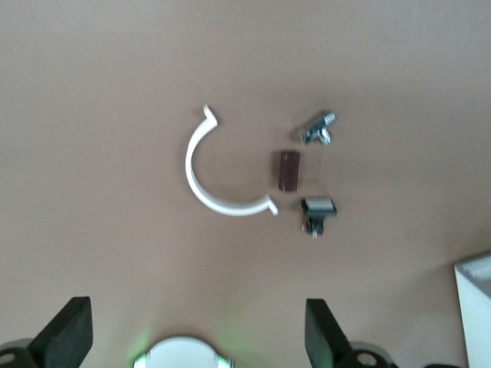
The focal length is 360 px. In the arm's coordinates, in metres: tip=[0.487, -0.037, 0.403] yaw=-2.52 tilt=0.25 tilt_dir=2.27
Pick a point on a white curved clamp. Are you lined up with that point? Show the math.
White curved clamp: at (238, 210)
Spot straight below the gripper: (208, 132)
Offset right in the picture ≈ 0.044 m
Offset up in the picture ≈ -0.124 m
Picture right, in the arm's axes = (cos(yaw), sin(yaw)) = (cos(-2.52), sin(-2.52)) = (-0.813, -0.582)
Picture up, in the arm's axes = (-sin(yaw), cos(yaw)) = (0.582, -0.813)
Move = offset right * picture right + offset up * picture up = 0.044 * (-0.813, -0.582) + (-0.124) * (0.582, -0.813) = (-0.108, 0.075) m
Goal = tip + move = (0.487, -0.037) + (-0.108, 0.075) = (0.379, 0.038) m
Distance to move = sqrt((-0.108)^2 + 0.075^2) = 0.131 m
Lined up (within 0.02 m)? 0.131 >= 0.02, so no
